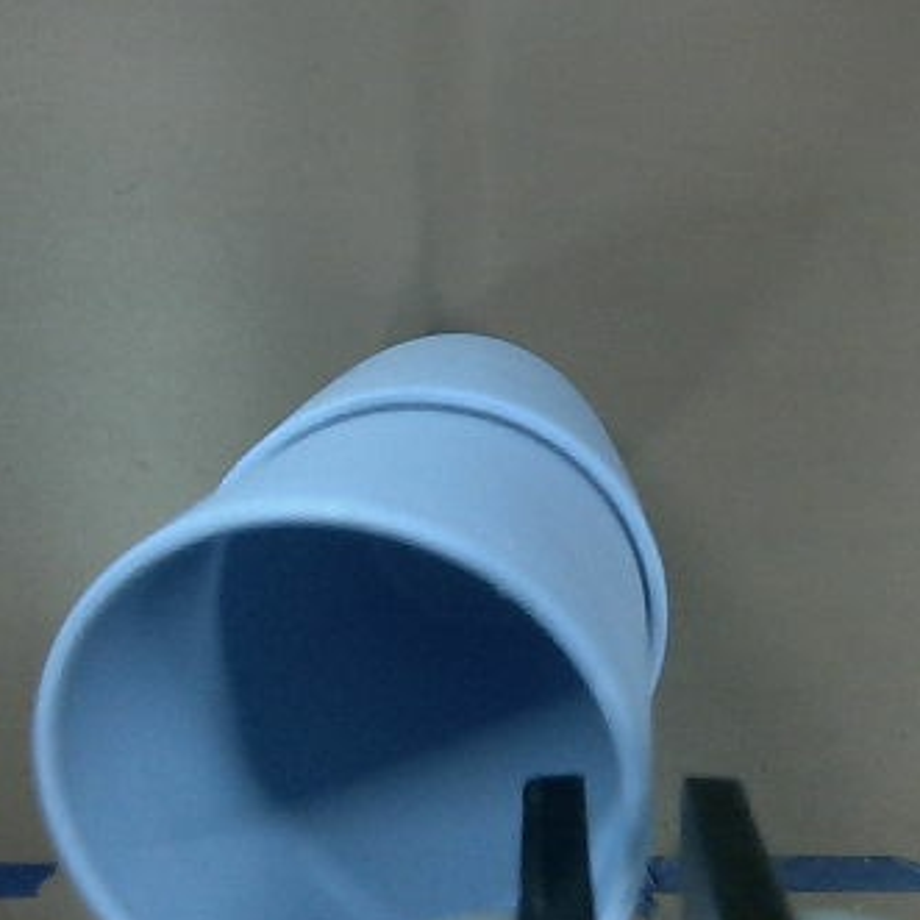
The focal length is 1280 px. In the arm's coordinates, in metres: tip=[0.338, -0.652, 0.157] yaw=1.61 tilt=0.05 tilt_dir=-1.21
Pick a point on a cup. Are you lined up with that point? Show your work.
Cup: at (304, 699)
Where the gripper would land: (634, 868)
Offset right in the image ≈ -0.055 m
Offset up in the image ≈ 0.001 m
Image right, in the arm's axes = (cos(yaw), sin(yaw)) = (cos(1.61), sin(1.61)) = (-0.039, 0.999)
Image up, in the arm's axes = (-sin(yaw), cos(yaw)) = (-0.999, -0.039)
Move = offset right × image right + offset up × image up = -0.055 × (-0.039, 0.999) + 0.001 × (-0.999, -0.039) = (0.001, -0.055) m
New position = tip + move = (0.338, -0.652) + (0.001, -0.055) = (0.339, -0.707) m
Length of the move = √(0.001² + (-0.055)²) = 0.055 m
Lined up (within 0.02 m)? 0.055 ≥ 0.02, so no
